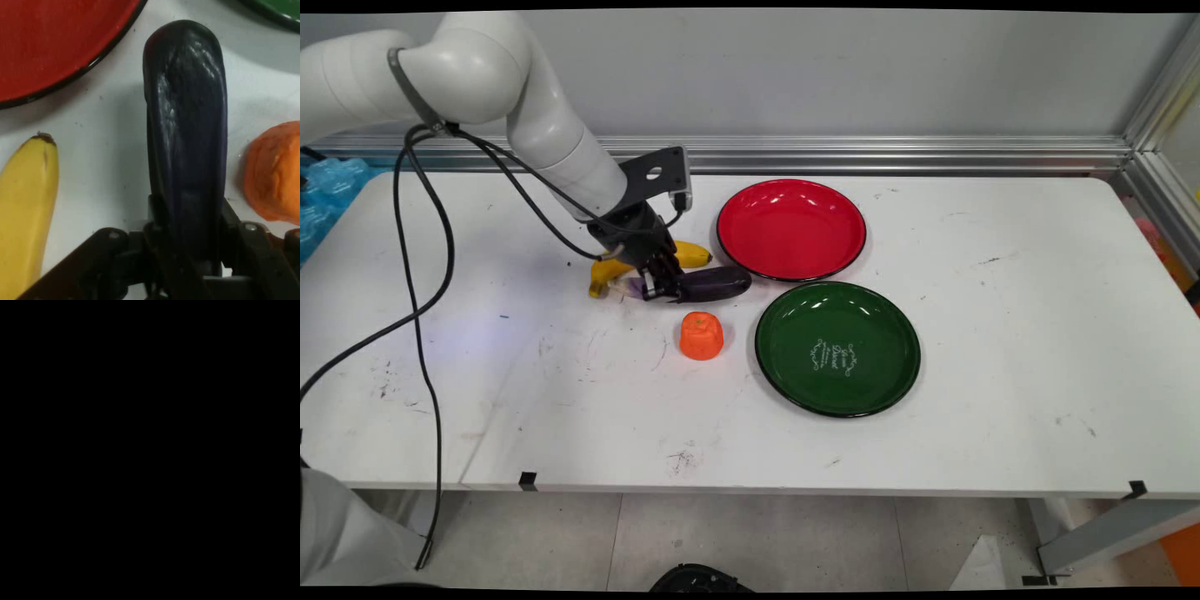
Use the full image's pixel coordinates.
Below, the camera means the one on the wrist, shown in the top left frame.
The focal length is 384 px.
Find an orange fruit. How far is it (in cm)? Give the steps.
Location: (290, 172)
Endpoints: (285, 122), (285, 221)
Span in pixels = 221 - 122 = 99 px
Actual span ≈ 5.4 cm
Distance = focal length × actual span / span in pixels = 384 × 5.4 / 99 = 20.9 cm
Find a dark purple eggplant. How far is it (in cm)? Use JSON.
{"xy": [187, 141], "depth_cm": 15.5}
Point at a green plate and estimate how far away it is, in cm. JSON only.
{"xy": [296, 10], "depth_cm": 22.6}
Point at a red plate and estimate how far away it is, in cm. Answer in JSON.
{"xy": [2, 51], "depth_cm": 25.8}
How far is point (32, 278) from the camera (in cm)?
22.7
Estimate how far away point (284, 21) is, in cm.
22.3
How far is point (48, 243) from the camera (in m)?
0.25
